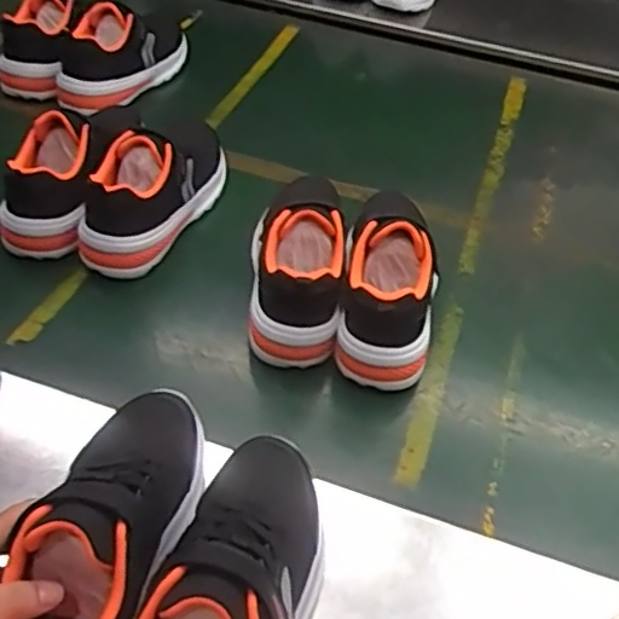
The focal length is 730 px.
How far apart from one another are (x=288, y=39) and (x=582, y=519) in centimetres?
78.1

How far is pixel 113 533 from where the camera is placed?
0.40 m

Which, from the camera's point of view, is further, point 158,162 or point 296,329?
point 158,162

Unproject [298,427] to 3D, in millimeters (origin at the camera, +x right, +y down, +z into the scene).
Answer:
(-10, 101, 629)

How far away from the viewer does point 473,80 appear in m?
1.02

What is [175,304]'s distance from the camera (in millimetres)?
694

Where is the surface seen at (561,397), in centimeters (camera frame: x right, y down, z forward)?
(22.5, 7.8, 65.8)

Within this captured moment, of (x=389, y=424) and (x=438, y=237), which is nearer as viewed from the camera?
(x=389, y=424)

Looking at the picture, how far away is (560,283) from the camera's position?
75.8cm

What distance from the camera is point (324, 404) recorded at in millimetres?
637

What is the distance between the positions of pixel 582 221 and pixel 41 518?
66.3cm

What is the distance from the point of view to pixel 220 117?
89.8cm

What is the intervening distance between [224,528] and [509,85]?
0.82 meters

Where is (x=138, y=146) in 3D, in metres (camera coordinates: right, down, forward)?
(-0.162, -0.154, 0.681)

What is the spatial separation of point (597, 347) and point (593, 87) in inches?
19.60

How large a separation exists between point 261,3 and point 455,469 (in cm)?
80.6

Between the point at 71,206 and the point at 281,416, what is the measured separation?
0.912ft

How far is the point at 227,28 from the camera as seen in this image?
1.05 m

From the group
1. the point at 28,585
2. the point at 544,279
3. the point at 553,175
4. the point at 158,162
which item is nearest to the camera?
the point at 28,585

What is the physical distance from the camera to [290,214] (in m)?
0.63

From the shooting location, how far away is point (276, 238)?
2.083 feet

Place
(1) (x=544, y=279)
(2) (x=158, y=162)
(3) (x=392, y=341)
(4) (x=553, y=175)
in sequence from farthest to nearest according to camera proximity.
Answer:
1. (4) (x=553, y=175)
2. (1) (x=544, y=279)
3. (2) (x=158, y=162)
4. (3) (x=392, y=341)

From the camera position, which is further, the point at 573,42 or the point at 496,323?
the point at 573,42
